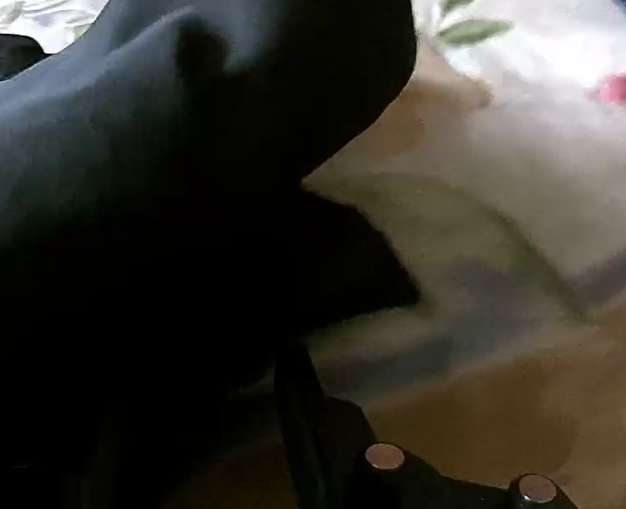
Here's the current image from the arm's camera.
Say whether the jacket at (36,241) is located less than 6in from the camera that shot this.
yes
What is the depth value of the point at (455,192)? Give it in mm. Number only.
153
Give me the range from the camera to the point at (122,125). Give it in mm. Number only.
70
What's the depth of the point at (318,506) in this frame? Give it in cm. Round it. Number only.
7
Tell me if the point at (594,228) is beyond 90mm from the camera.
yes
